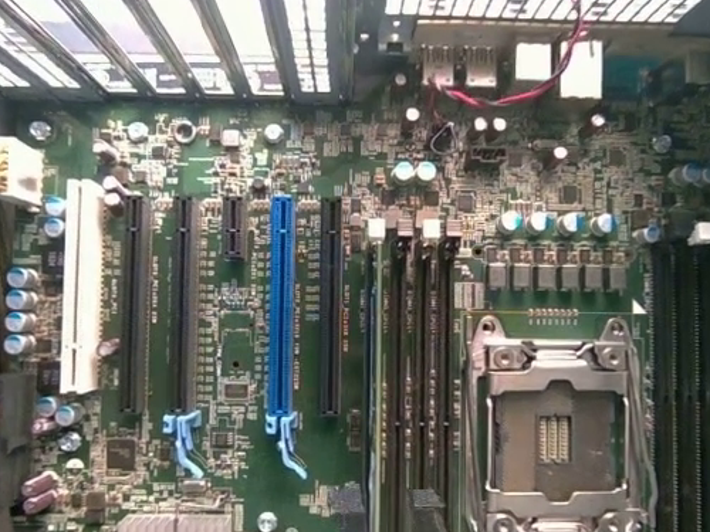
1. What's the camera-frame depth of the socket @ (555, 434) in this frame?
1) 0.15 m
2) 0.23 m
2) 0.23 m
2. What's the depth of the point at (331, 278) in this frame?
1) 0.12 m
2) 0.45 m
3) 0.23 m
3) 0.23 m
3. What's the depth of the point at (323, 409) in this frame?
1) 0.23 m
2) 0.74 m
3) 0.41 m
1) 0.23 m
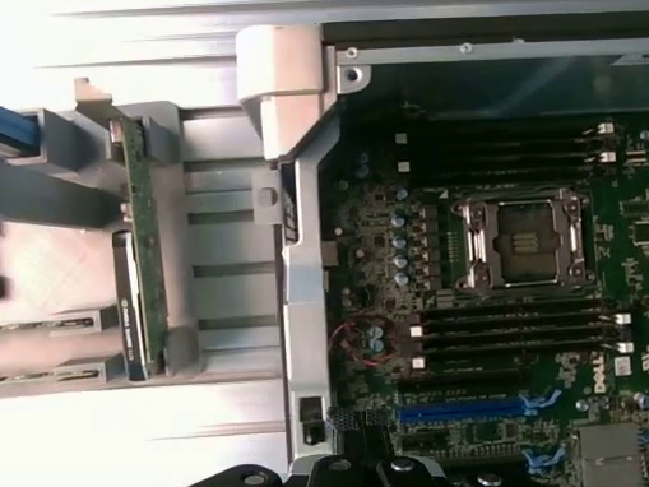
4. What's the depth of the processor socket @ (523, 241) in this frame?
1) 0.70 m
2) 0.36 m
2) 0.36 m
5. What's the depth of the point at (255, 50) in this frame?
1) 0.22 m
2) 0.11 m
1) 0.22 m
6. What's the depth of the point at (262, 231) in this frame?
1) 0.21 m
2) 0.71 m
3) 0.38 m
3) 0.38 m
